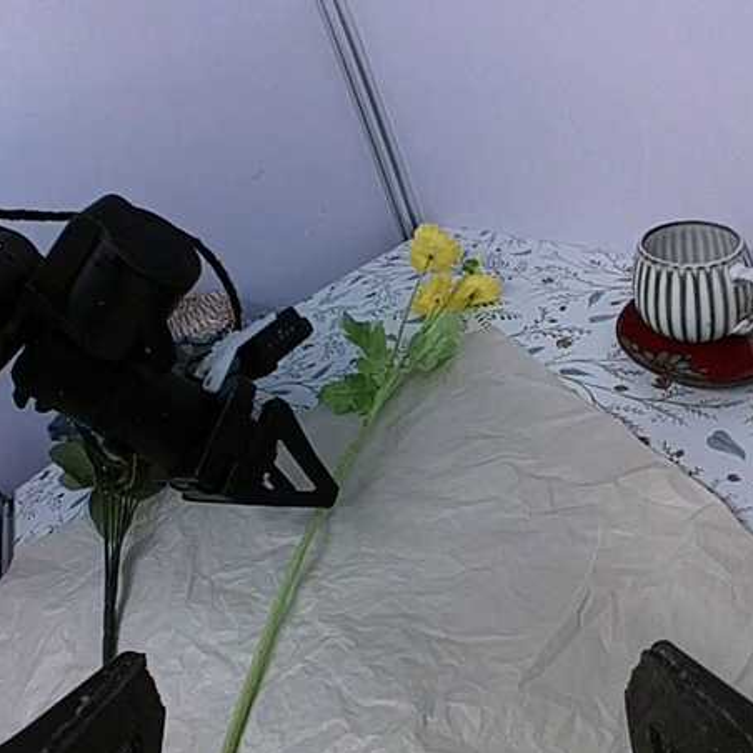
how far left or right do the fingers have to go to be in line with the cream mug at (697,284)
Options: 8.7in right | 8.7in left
8.7in right
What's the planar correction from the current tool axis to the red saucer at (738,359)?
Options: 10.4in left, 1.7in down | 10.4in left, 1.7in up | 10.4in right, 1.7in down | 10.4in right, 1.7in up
10.4in right, 1.7in down
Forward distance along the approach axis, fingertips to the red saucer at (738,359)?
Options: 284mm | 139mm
284mm
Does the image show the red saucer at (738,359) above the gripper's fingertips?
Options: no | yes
yes
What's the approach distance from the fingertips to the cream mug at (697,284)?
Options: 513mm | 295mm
295mm
